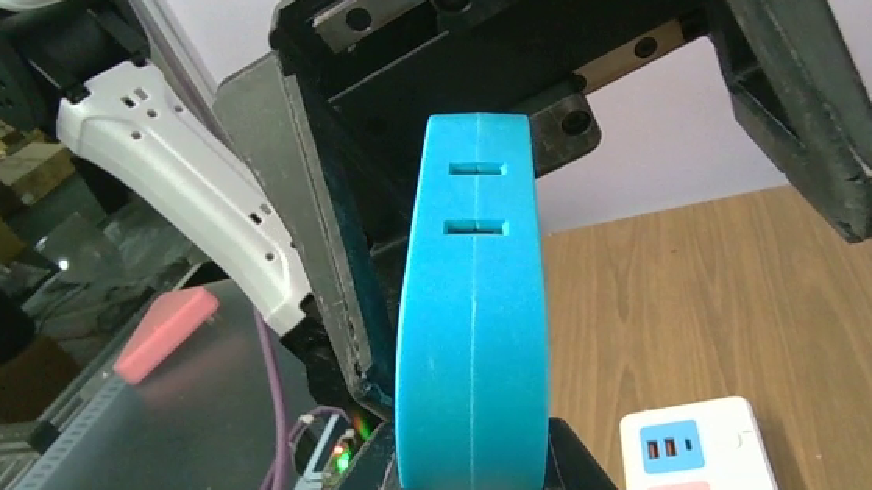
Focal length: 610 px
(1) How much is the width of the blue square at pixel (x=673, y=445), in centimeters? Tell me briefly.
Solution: That'd be about 3.3 centimetres.
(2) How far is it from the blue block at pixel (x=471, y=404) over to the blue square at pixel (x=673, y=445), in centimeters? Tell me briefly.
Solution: roughly 33.0 centimetres
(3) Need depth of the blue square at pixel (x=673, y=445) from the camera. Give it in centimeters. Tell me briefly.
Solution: Roughly 35.6 centimetres from the viewpoint.
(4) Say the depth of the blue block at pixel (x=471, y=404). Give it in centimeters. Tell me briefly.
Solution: I'd estimate 6.5 centimetres.
